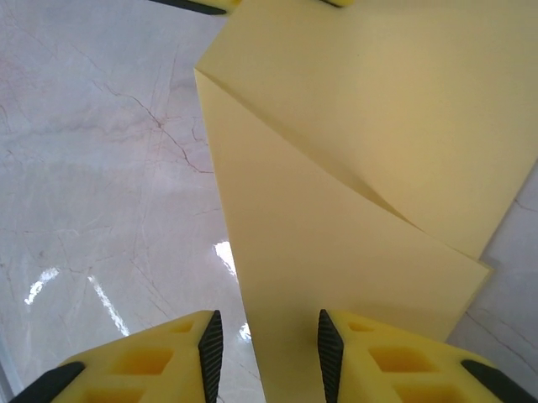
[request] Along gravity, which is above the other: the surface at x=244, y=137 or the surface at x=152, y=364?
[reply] the surface at x=152, y=364
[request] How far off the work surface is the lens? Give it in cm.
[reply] 10.8 cm
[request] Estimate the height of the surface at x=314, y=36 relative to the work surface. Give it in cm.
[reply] 1.8 cm
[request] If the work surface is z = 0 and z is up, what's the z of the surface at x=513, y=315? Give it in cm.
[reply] 0.0 cm
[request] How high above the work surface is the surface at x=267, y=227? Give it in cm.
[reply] 1.6 cm
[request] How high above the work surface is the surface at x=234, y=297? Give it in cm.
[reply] 0.0 cm
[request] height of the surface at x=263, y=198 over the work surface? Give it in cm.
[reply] 1.7 cm
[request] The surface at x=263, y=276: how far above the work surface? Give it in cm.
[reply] 1.6 cm
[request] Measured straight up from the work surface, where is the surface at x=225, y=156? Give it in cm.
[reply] 1.7 cm
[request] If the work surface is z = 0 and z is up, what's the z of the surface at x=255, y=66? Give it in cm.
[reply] 1.9 cm
